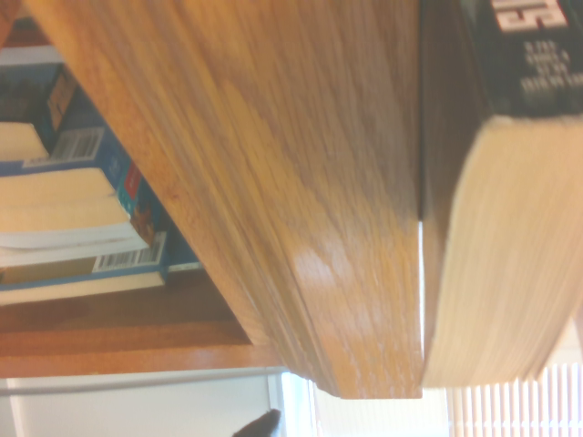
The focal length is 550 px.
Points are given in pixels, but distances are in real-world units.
### What's the as-the-crow-flies distance from the spot at [398, 390] to the spot at [256, 126]? Use a full sentence.
The spot at [398, 390] and the spot at [256, 126] sit about 8.6 inches from each other.

### From the camera's point of view, is the spot at [239, 90] more than 3.7 inches away?
Yep.

### in the picture how much farther away the spot at [189, 272] is than the spot at [256, 126]
Use a full sentence.
In this image, the spot at [189, 272] is behind the spot at [256, 126] by roughly 8.9 inches.

### Compare the depth of the spot at [388, 281] and the spot at [497, 305]; which is closer to the camera? Use a full sentence.
Checking the spot at [388, 281] against the spot at [497, 305], the one with less depth is the spot at [497, 305].

### Measure how far the spot at [15, 45] and the spot at [239, 90] are from each other. Use a full sentence.
The estimated distance from the spot at [239, 90] to the spot at [15, 45] is 9.1 inches.

### The spot at [497, 305] to the spot at [189, 272], how far? Use a full sentence.
In the real scene, the spot at [497, 305] and the spot at [189, 272] are separated by 11.3 inches, point to point.

### At what distance from the camera does the spot at [398, 390] appear? Use a full sentence.
Relative to the camera, the spot at [398, 390] sits at a depth of 12.9 inches.

